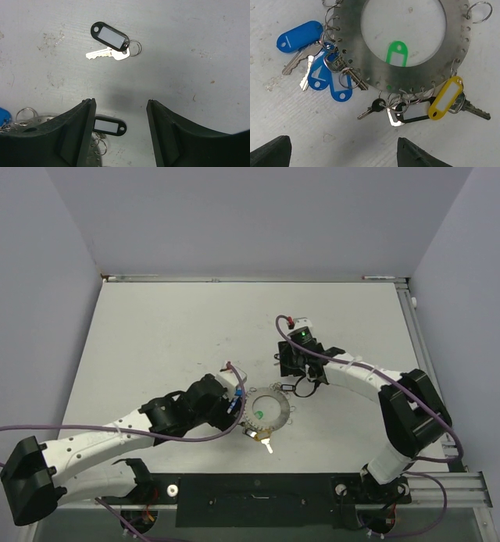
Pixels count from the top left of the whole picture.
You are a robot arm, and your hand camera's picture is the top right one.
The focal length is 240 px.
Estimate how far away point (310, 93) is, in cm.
24.5
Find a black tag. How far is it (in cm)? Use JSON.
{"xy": [411, 113], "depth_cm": 24.5}
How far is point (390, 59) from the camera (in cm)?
24.0
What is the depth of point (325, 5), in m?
0.238
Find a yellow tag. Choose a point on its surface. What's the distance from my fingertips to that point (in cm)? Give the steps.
Where the fingertips would meet: pixel (343, 141), depth: about 14.9 cm
Yellow tag: pixel (445, 97), depth: about 23.5 cm
Ahead = object depth - fingertip depth = 23.5 - 14.9 = 8.6 cm
Right of the fingertips: about 9.8 cm
Down from the fingertips: about -3.3 cm
Total distance = sqrt(ahead^2 + right^2 + down^2) = sqrt(8.6^2 + 9.8^2 + (-3.3)^2) = 13.4 cm
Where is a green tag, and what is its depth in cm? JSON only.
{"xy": [397, 53], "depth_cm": 24.1}
